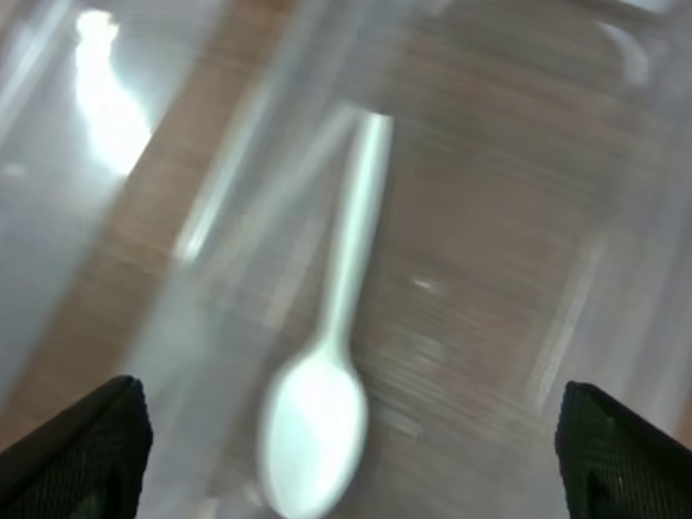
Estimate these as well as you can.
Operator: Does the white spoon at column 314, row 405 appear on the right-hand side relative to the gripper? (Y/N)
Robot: N
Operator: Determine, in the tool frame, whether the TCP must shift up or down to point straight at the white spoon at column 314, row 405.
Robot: down
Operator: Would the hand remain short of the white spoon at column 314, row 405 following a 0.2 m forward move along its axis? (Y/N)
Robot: N
